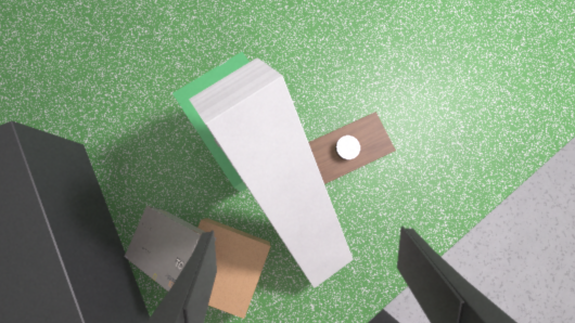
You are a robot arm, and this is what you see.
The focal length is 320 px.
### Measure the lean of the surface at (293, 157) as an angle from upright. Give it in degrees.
about 42 deg

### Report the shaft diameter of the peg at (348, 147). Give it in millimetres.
about 23 mm

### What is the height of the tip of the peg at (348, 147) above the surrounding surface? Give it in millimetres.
about 10 mm

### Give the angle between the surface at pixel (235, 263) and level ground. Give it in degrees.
about 0 deg

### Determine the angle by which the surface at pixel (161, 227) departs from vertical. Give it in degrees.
about 52 deg

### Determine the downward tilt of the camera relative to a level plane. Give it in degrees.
about 81 deg

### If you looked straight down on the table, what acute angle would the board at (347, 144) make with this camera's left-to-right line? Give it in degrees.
about 25 deg

